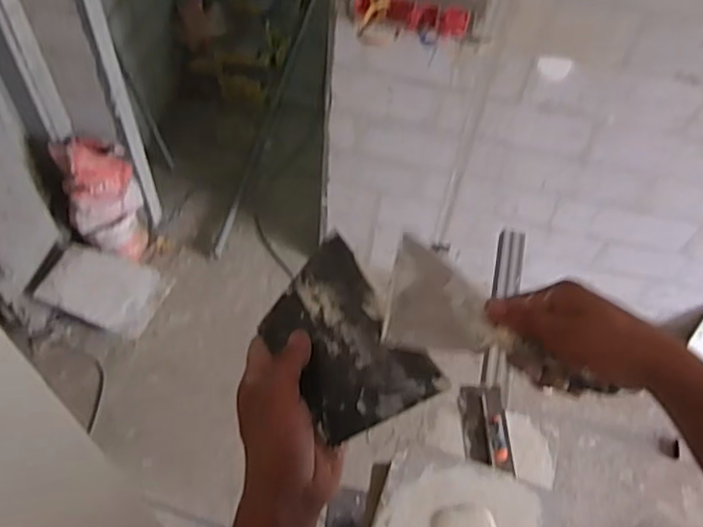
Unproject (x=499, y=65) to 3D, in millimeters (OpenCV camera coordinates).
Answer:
(531, -689, 2341)

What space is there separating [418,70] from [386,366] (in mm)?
2173

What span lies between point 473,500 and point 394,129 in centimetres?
168.5

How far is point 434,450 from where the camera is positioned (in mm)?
1615

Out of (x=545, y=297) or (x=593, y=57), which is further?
(x=593, y=57)

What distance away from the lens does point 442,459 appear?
161.1 cm

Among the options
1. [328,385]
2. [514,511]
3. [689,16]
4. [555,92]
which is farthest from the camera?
[555,92]

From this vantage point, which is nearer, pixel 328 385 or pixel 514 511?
pixel 328 385

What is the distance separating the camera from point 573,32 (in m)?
2.201

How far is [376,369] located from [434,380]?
0.045 m

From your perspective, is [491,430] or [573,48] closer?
[491,430]

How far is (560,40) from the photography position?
2234mm

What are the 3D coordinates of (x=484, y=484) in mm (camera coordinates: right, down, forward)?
(349, 579, 1552)

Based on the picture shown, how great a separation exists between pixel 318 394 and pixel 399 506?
1184 mm

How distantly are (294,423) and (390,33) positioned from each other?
2.135 m

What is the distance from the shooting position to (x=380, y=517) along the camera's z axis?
1.483 meters

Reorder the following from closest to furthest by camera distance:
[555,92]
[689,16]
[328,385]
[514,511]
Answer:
[328,385]
[514,511]
[689,16]
[555,92]

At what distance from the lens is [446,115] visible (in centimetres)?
258.5

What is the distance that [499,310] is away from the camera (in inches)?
18.41

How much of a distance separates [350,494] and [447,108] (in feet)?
5.057

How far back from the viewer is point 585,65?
7.511ft

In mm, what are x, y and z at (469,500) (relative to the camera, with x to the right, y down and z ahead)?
(304, 612, 1523)

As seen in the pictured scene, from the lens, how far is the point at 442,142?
8.830 feet
